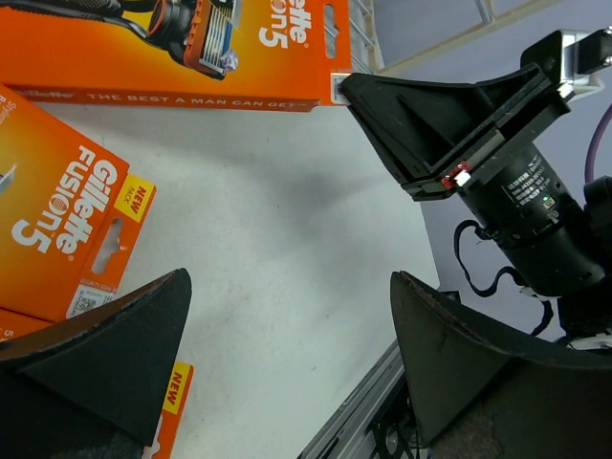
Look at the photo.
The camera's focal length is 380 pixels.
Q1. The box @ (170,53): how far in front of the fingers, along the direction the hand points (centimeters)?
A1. 12.2 cm

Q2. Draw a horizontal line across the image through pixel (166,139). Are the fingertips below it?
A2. Yes

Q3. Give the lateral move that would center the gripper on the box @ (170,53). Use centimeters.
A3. Left 7.0 cm

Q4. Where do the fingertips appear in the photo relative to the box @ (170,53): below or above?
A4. Below

